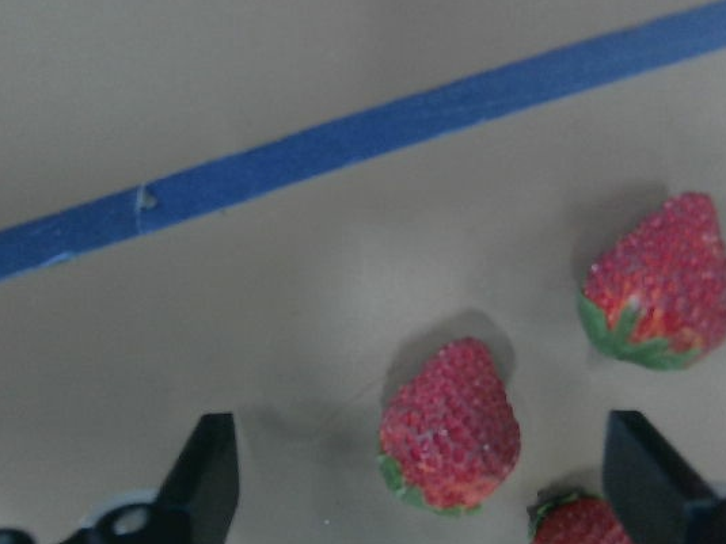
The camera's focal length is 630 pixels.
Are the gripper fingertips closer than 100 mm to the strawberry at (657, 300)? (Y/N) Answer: Y.
